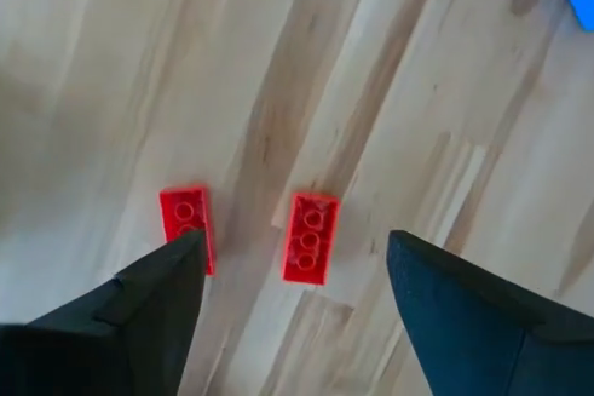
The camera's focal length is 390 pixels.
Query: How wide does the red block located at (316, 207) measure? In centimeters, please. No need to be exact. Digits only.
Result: 3
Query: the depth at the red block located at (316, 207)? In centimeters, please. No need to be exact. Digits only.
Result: 28
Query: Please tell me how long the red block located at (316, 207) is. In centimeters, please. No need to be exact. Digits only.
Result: 6
